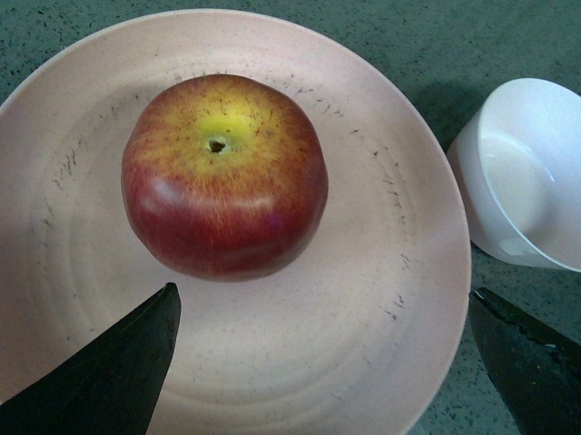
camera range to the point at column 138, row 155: 12 centimeters
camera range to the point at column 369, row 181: 21 centimeters
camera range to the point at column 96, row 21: 20 centimeters
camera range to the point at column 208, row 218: 11 centimeters
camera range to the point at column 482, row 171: 19 centimeters
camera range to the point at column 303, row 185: 12 centimeters
